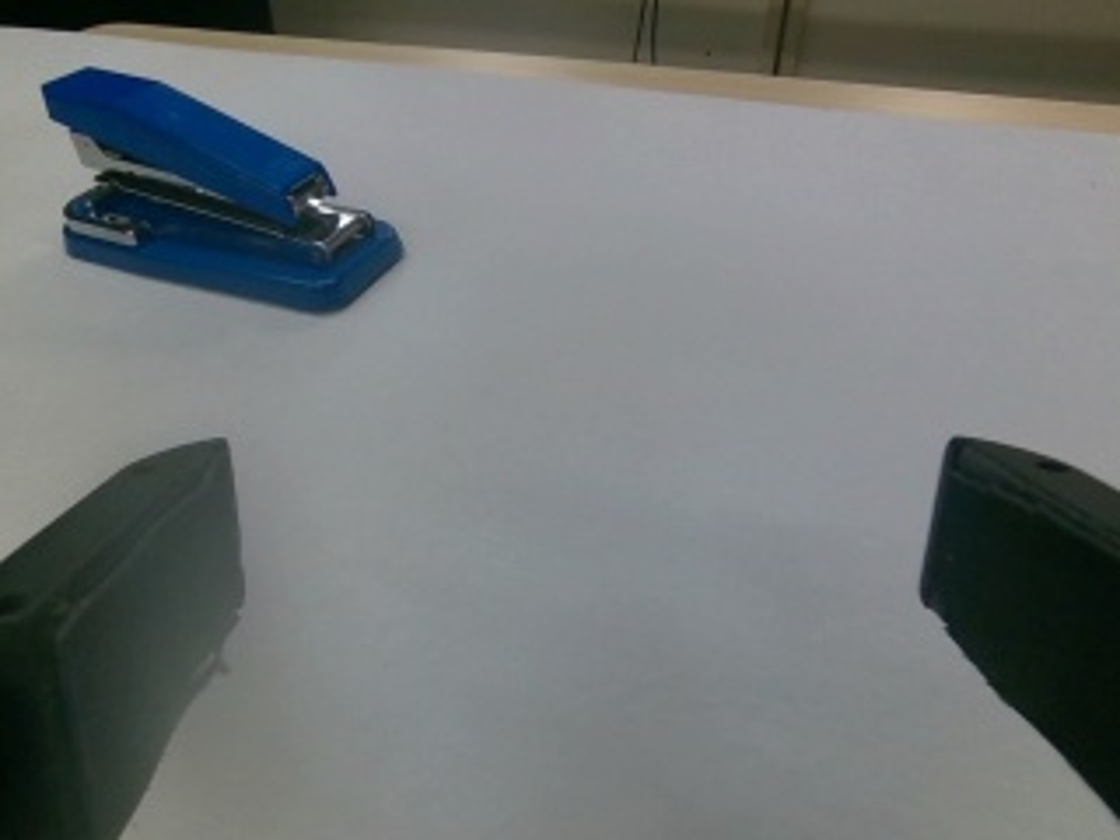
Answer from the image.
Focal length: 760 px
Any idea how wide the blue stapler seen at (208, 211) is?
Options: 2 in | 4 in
2 in
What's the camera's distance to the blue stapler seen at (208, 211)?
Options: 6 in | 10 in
10 in
